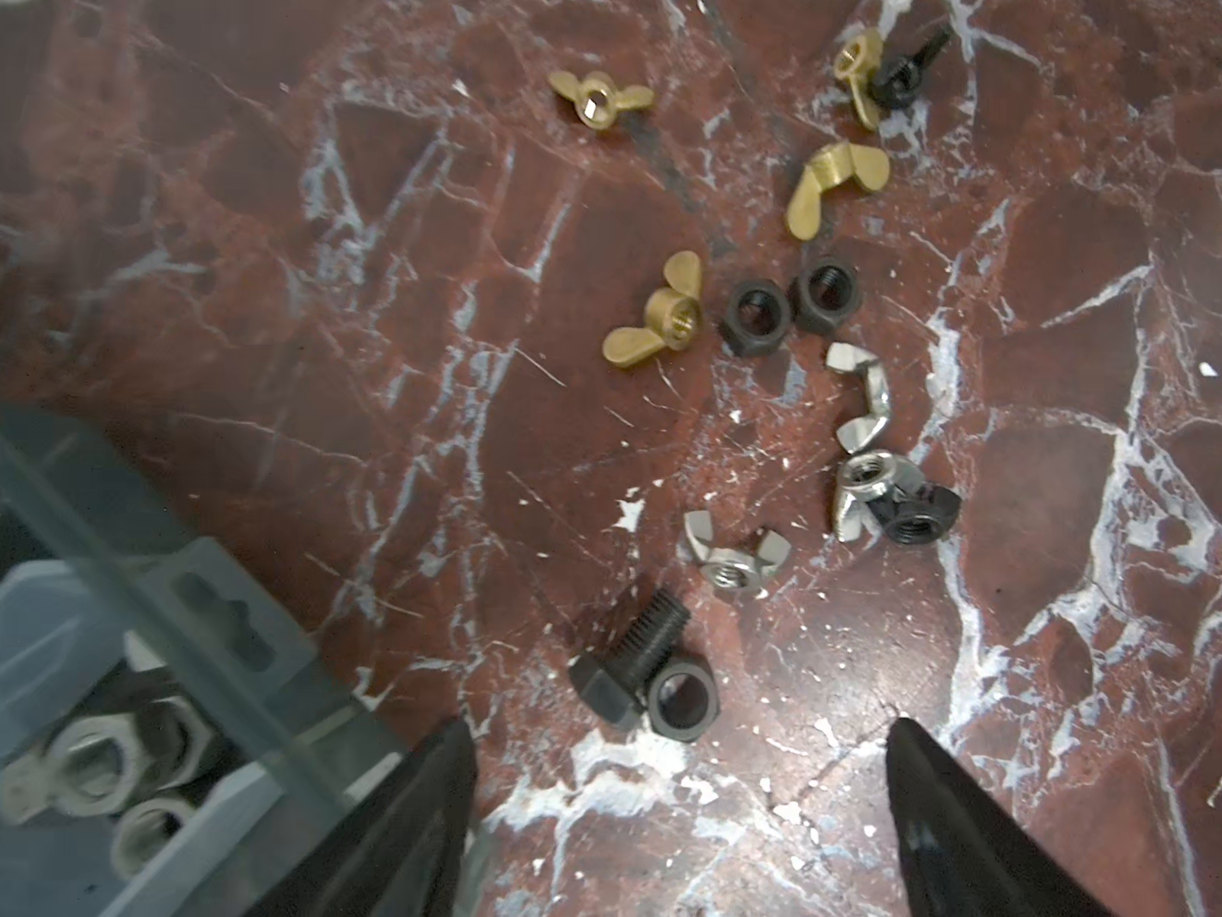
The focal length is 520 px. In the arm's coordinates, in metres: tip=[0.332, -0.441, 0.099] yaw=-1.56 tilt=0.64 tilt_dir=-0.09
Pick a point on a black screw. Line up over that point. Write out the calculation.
Black screw: at (631, 656)
Going straight down, the gripper lands at: (664, 665)
Offset right in the image: about -0.011 m
Offset up in the image: about 0.003 m
Image right, in the arm's axes = (cos(yaw), sin(yaw)) = (cos(-1.56), sin(-1.56)) = (0.011, -1.000)
Image up, in the arm's axes = (-sin(yaw), cos(yaw)) = (1.000, 0.011)
Move = offset right * image right + offset up * image up = -0.011 * (0.011, -1.000) + 0.003 * (1.000, 0.011) = (0.003, 0.011) m
New position = tip + move = (0.332, -0.441) + (0.003, 0.011) = (0.335, -0.430) m
Length of the move = sqrt(0.003^2 + 0.011^2) = 0.011 m
Lined up to begin with (within 0.02 m)? 0.011 < 0.02, so yes
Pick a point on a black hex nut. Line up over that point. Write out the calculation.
Black hex nut: at (683, 698)
Going straight down, the gripper lands at: (664, 665)
Offset right in the image: about 0.006 m
Offset up in the image: about -0.011 m
Image right, in the arm's axes = (cos(yaw), sin(yaw)) = (cos(-1.56), sin(-1.56)) = (0.011, -1.000)
Image up, in the arm's axes = (-sin(yaw), cos(yaw)) = (1.000, 0.011)
Move = offset right * image right + offset up * image up = 0.006 * (0.011, -1.000) + (-0.011) * (1.000, 0.011) = (-0.011, -0.006) m
New position = tip + move = (0.332, -0.441) + (-0.011, -0.006) = (0.321, -0.447) m
Length of the move = sqrt((-0.011)^2 + (-0.006)^2) = 0.013 m
Lined up to begin with (within 0.02 m)? 0.013 < 0.02, so yes
